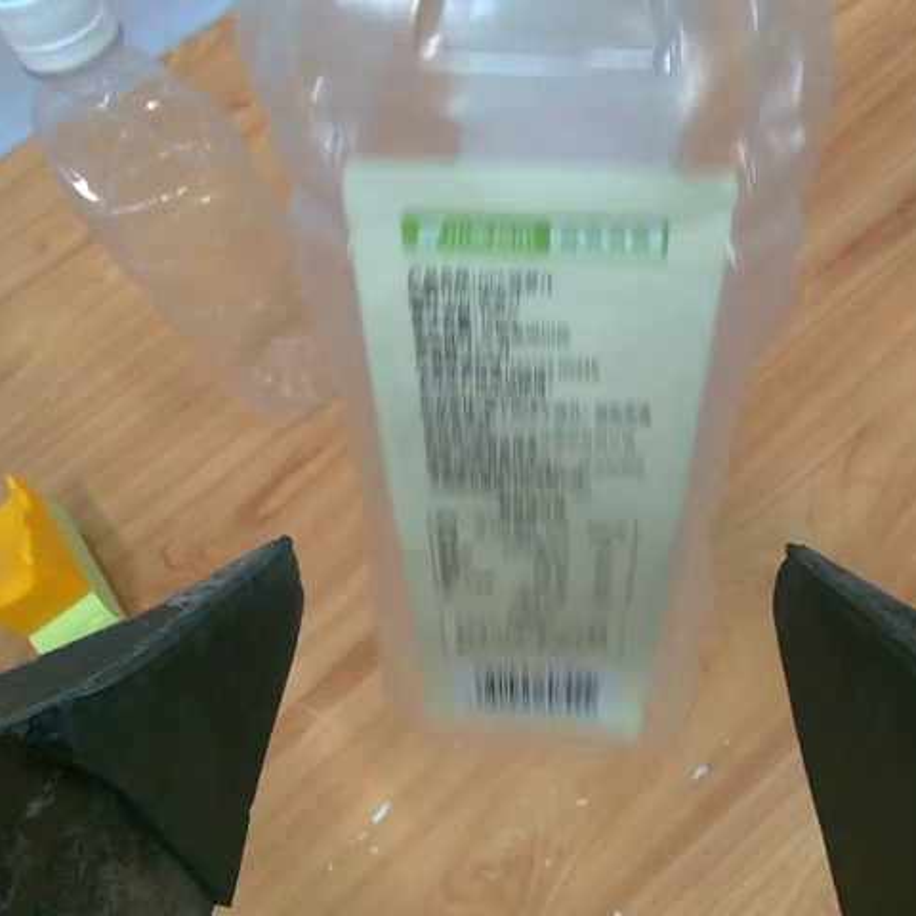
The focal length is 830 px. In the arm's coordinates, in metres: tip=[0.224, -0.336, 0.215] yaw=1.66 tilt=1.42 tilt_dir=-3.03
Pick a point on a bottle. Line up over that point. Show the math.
Bottle: pixel (145, 151)
Spot straight below the gripper: (540, 570)
Gap right in the image ≈ -0.138 m
Gap up in the image ≈ 0.165 m
Image right, in the arm's axes = (cos(yaw), sin(yaw)) = (cos(1.66), sin(1.66)) = (-0.089, 0.996)
Image up, in the arm's axes = (-sin(yaw), cos(yaw)) = (-0.996, -0.089)
Move = gap right × image right + gap up × image up = -0.138 × (-0.089, 0.996) + 0.165 × (-0.996, -0.089) = (-0.152, -0.152) m
Target = tip + move = (0.224, -0.336) + (-0.152, -0.152) = (0.072, -0.488) m
Length of the move = √((-0.152)² + (-0.152)²) = 0.215 m
Already lined up (within 0.02 m)? 0.215 ≥ 0.02, so no
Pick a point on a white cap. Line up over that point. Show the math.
White cap: pixel (44, 42)
Spot straight below the gripper: (540, 570)
Gap right in the image ≈ -0.148 m
Gap up in the image ≈ 0.168 m
Image right, in the arm's axes = (cos(yaw), sin(yaw)) = (cos(1.66), sin(1.66)) = (-0.089, 0.996)
Image up, in the arm's axes = (-sin(yaw), cos(yaw)) = (-0.996, -0.089)
Move = gap right × image right + gap up × image up = -0.148 × (-0.089, 0.996) + 0.168 × (-0.996, -0.089) = (-0.154, -0.162) m
Target = tip + move = (0.224, -0.336) + (-0.154, -0.162) = (0.070, -0.498) m
Length of the move = √((-0.154)² + (-0.162)²) = 0.224 m
Already lined up (within 0.02 m)? 0.224 ≥ 0.02, so no
